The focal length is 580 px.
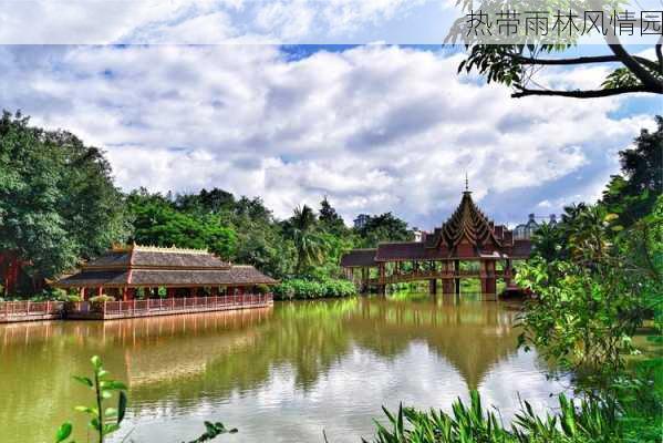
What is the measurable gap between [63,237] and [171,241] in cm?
1050

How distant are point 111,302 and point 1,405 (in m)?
12.9

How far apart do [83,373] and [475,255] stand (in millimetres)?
26858

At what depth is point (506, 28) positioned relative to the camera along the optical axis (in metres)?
3.25

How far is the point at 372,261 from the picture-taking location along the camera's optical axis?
133 ft

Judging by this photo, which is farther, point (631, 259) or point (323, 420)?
point (323, 420)

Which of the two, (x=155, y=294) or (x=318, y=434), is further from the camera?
(x=155, y=294)

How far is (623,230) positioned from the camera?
311 cm

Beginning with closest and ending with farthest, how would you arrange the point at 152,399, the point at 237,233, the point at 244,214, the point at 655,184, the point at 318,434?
the point at 318,434
the point at 152,399
the point at 655,184
the point at 237,233
the point at 244,214

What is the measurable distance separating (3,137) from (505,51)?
23.5 m

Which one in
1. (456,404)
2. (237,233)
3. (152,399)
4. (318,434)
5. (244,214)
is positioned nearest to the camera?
(456,404)

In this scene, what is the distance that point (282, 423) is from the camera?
7.16 metres

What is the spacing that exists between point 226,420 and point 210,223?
3092cm

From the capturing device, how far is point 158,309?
22384 mm

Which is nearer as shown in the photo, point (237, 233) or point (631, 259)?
point (631, 259)

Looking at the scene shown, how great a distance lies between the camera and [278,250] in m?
34.2

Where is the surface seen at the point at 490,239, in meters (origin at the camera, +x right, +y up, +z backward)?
(9.60, -1.10, -34.82)

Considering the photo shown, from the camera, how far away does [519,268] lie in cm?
391

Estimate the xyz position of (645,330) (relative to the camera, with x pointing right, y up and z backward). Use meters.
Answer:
(8.18, -2.84, -15.05)

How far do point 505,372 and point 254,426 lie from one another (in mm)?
5267

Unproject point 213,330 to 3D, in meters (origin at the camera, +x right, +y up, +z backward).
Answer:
(-3.73, -3.43, -18.18)

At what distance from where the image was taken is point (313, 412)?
7687 millimetres

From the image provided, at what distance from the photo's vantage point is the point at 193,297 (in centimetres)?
2524
